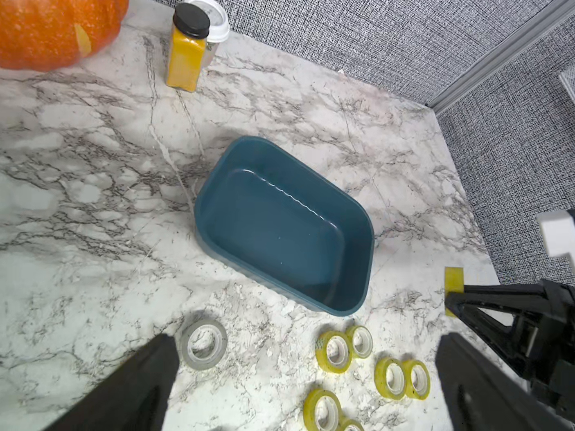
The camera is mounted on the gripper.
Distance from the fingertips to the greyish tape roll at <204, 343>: 10.2 in.
